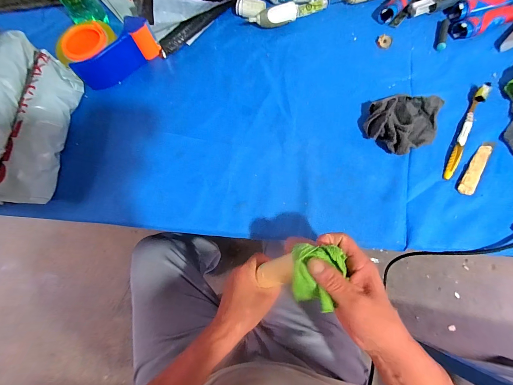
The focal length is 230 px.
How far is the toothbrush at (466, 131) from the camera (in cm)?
38.3
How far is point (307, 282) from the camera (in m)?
0.243
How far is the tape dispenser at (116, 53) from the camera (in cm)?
42.9
